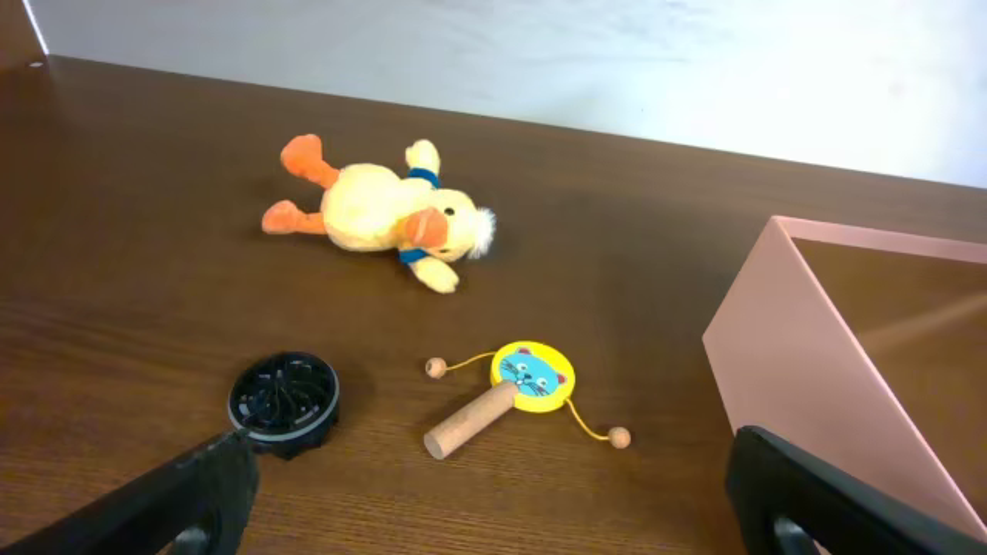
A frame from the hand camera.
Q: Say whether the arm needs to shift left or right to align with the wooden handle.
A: For the wooden handle, it's left.
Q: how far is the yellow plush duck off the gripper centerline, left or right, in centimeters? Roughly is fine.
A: Estimate: 7 cm left.
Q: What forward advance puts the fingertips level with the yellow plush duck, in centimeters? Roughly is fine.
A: The yellow plush duck: 25 cm.
